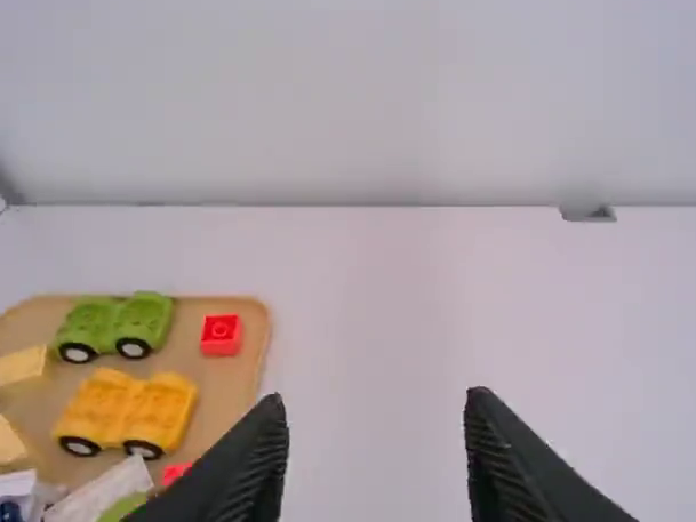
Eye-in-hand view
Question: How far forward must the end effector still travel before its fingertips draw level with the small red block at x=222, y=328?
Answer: 10.3 in.

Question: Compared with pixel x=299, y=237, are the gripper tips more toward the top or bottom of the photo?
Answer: Bottom.

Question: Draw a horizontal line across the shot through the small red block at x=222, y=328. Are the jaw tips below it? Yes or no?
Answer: Yes.

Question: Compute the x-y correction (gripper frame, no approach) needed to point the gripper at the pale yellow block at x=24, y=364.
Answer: Left by 11.8 in, then down by 7.0 in.

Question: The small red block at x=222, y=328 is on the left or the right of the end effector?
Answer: Left.

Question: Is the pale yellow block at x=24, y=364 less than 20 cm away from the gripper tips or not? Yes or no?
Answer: No.

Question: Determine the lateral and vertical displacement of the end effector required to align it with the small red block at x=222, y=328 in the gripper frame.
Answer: Left by 5.5 in, then down by 6.6 in.

